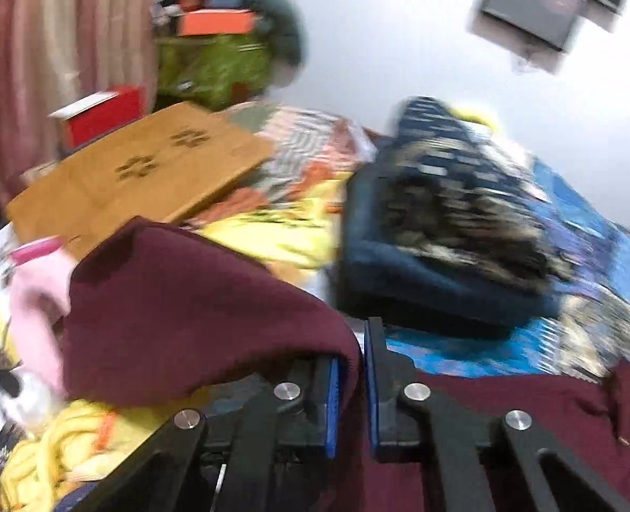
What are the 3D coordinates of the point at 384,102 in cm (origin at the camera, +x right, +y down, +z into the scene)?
(30.3, -70.0, 134.7)

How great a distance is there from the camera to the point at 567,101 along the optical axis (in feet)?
3.094

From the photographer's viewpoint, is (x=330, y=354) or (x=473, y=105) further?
(x=473, y=105)

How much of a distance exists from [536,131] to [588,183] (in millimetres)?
366

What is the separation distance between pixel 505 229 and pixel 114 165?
62.2 cm

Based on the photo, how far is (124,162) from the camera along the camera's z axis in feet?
1.719

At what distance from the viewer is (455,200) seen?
0.765ft

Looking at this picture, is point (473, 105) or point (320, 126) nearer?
point (320, 126)

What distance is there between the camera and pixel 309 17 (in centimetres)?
122.6

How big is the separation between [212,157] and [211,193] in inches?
3.96

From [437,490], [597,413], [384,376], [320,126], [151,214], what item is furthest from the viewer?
[320,126]

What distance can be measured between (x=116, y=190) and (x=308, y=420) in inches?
21.65

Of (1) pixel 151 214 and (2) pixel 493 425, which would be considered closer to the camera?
(2) pixel 493 425

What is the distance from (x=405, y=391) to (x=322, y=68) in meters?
1.583

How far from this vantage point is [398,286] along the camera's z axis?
0.973 feet

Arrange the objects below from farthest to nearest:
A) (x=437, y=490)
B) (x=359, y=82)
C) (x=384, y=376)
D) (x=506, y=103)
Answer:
(x=359, y=82) → (x=506, y=103) → (x=384, y=376) → (x=437, y=490)

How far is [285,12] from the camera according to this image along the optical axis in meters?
1.092

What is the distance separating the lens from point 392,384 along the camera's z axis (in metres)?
0.079

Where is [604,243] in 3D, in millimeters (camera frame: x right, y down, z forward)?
(647, -24, 521)

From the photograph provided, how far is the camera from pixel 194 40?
1.022m

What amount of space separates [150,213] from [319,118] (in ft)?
2.082

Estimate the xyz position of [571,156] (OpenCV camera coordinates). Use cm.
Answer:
(111.8, -43.9, 106.4)

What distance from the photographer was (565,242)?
1.579 ft
